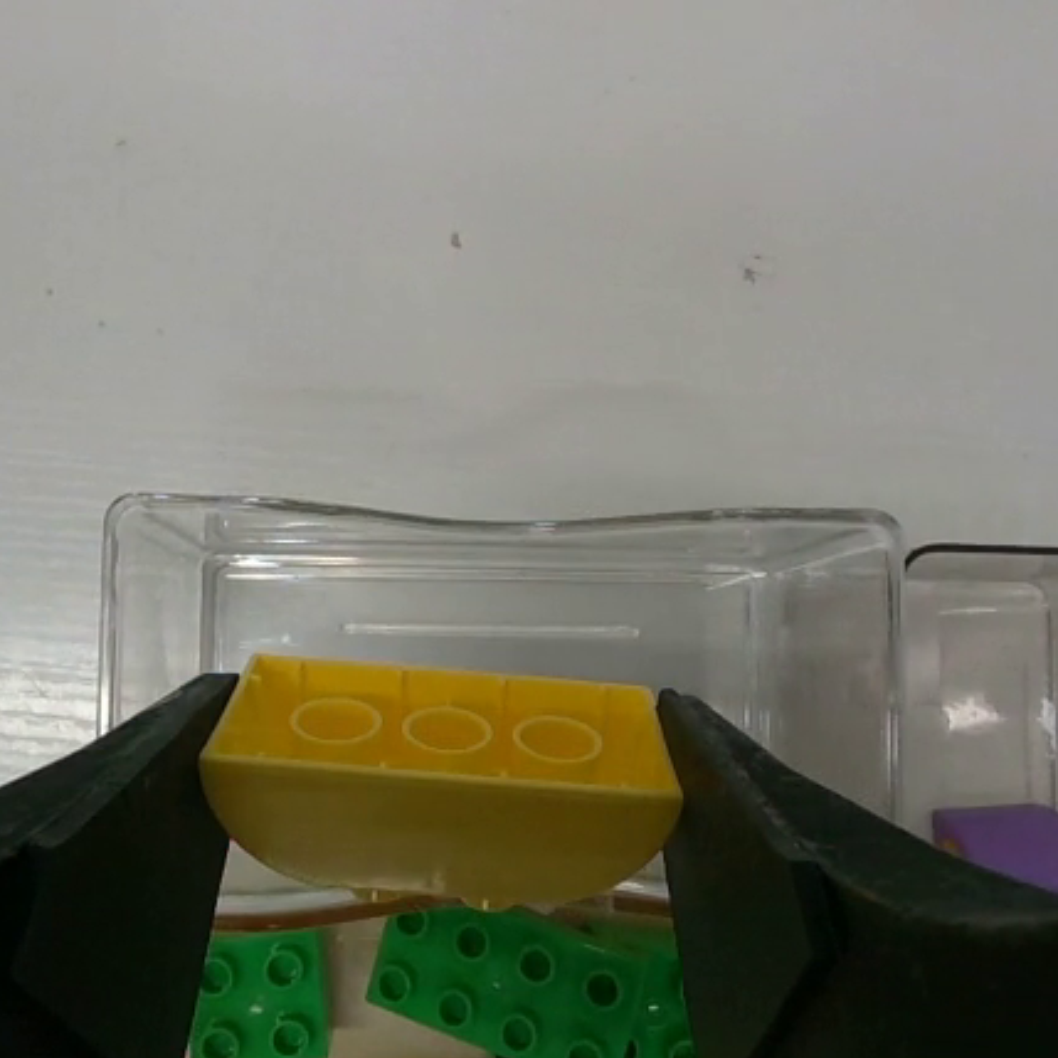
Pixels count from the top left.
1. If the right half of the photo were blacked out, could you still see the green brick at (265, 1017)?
Yes.
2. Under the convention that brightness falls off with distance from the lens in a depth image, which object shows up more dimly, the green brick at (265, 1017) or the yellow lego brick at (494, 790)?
The green brick.
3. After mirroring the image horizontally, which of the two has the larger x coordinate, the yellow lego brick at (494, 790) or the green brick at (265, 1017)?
The green brick.
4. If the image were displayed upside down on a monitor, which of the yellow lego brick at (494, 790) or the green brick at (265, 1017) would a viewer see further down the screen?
The yellow lego brick.
